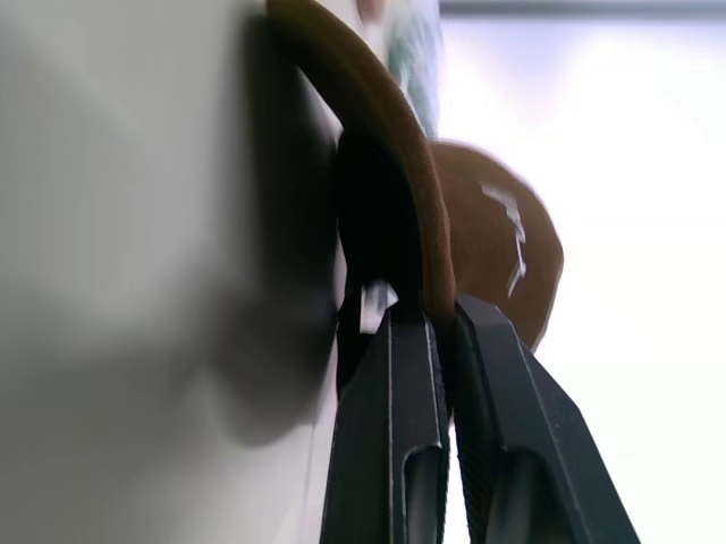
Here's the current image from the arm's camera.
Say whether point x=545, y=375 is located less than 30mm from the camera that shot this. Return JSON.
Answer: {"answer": false}
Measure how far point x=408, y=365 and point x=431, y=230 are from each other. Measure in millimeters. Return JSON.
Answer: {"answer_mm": 27}
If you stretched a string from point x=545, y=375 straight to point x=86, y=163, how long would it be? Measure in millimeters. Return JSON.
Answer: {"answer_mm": 79}
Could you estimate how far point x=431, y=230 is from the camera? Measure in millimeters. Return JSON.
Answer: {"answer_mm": 83}
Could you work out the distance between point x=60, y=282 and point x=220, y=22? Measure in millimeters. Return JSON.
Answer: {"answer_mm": 57}
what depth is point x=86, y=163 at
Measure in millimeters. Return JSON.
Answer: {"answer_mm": 70}
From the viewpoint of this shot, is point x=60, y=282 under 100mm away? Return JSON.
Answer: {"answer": true}
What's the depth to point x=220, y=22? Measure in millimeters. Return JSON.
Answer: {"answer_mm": 87}
